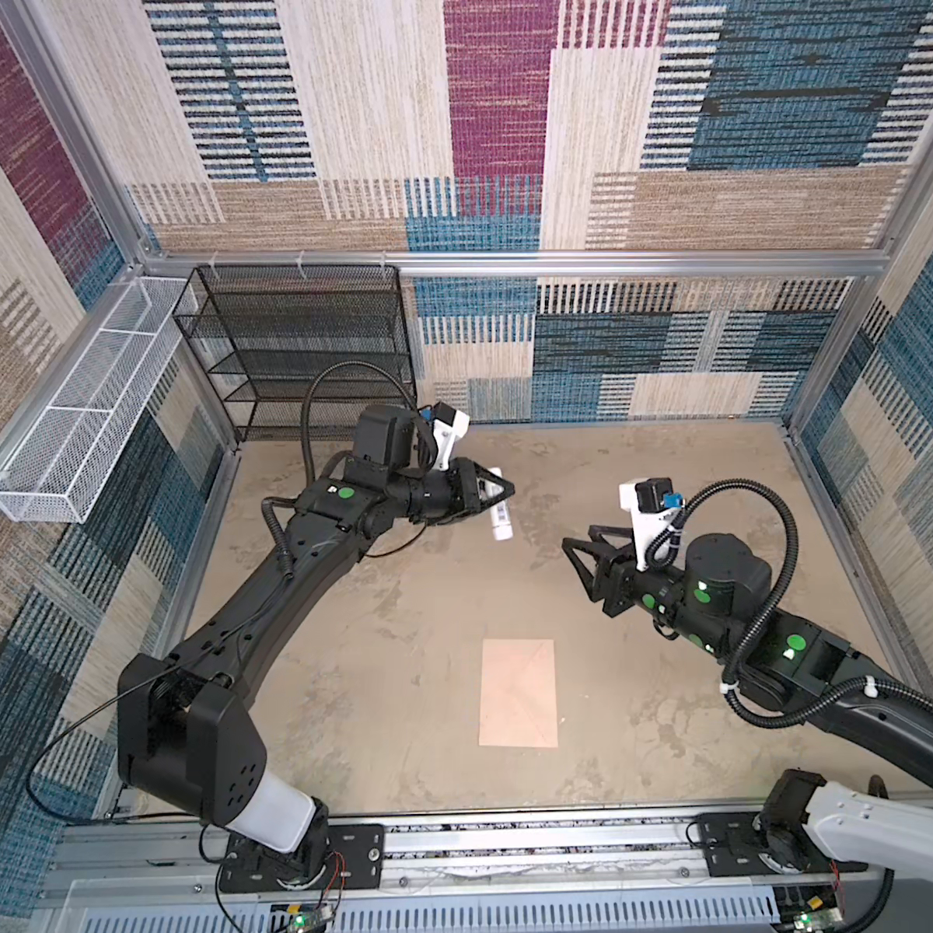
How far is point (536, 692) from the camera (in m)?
0.880
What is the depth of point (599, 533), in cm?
70.5
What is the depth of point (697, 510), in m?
0.584
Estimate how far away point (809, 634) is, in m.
0.528
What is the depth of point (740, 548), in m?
0.526
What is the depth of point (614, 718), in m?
0.854
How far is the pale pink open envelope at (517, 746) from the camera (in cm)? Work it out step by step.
Physical span ~ 11.5 cm
Opposite edges: (477, 745), (557, 748)
Span in the image = sqrt((557 - 477)**2 + (748 - 745)**2) = 80 px
Focal length ~ 590 px
Depth = focal length * physical span / span in the image = 590 * 11.5 / 80 = 84.8 cm
